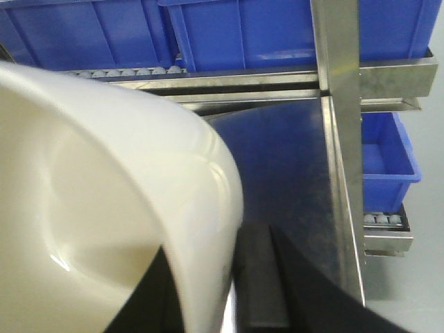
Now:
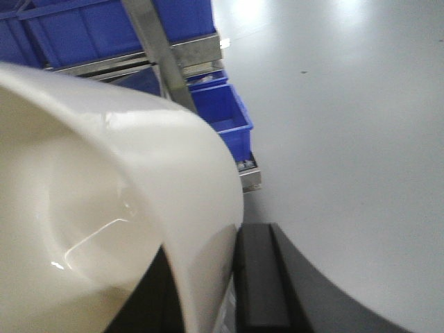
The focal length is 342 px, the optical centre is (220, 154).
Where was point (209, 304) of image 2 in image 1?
on the gripper
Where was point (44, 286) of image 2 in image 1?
[117, 259]
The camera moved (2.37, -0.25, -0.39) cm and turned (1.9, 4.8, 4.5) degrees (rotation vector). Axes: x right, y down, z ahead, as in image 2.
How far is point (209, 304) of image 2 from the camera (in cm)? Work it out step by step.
Match in image 1: it moves with the camera, so can't triangulate
Estimated depth ≈ 9.1 cm
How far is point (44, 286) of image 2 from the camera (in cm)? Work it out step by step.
Match in image 1: (117, 259)
Lens distortion: small
Corrected for the turn = (117, 259) rotated by (-1.9, -4.8, -4.5) degrees = (93, 284)
Parallax in x = 93 - 44 = 49 px
Pixels from centre = 93 - 220 = -127 px
Depth = (focal length × move right - pixels from centre × move ahead) / parallax = (342 × 2.37 - (-127) × (-0.39)) / 49 = (810.54 - 49.53) / 49 = 761.01 / 49 = 15.5 cm
